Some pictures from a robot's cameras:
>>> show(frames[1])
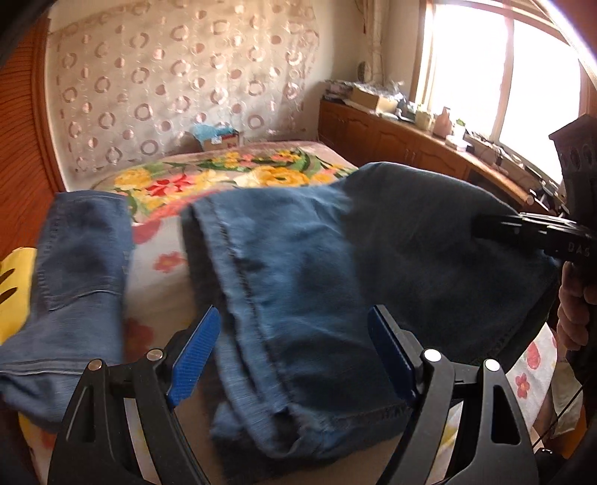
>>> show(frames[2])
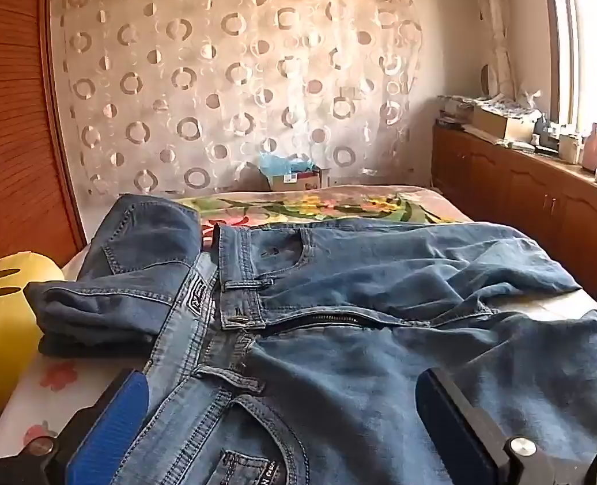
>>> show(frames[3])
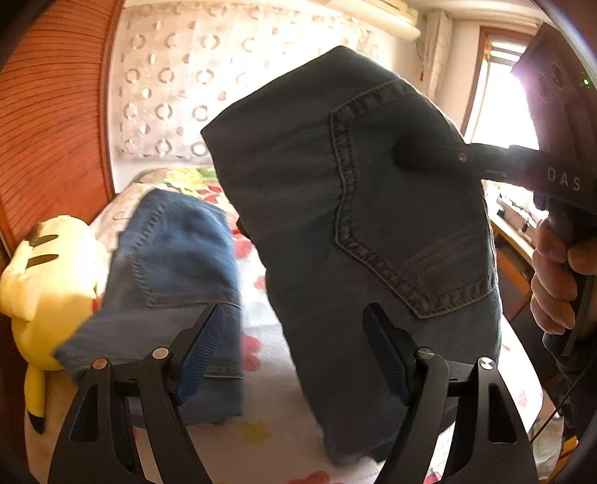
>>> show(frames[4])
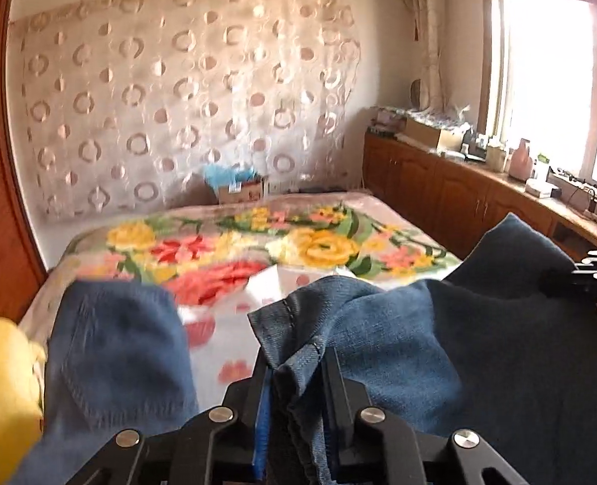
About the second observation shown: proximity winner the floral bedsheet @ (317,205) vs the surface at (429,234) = surface at (429,234)
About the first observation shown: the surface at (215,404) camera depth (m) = 0.13
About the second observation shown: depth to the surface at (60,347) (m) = 0.28
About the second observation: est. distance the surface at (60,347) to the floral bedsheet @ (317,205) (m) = 1.20
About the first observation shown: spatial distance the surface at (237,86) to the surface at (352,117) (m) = 0.96
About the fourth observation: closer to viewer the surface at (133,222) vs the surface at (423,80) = surface at (133,222)
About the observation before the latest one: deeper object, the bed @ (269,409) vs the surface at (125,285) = surface at (125,285)
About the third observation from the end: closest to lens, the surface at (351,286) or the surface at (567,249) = surface at (351,286)
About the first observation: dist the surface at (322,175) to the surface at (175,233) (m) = 0.91
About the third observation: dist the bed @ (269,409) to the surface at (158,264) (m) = 0.18
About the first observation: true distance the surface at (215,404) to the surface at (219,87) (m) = 1.95
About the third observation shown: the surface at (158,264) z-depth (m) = 0.21
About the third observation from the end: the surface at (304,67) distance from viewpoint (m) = 1.93
